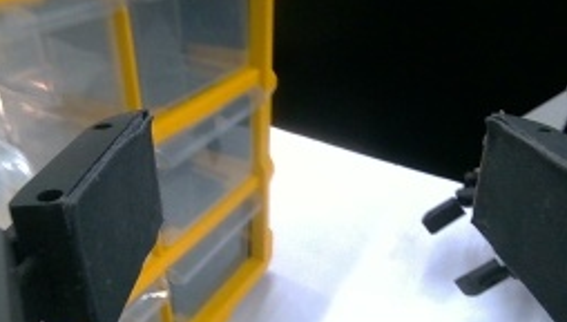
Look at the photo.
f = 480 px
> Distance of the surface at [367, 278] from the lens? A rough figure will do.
It's about 480 millimetres away.
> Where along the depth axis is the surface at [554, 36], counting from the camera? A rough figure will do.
It's 906 millimetres away.
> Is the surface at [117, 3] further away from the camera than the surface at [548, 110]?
No
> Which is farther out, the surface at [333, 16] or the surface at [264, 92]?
The surface at [333, 16].
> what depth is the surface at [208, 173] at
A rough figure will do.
About 353 millimetres.
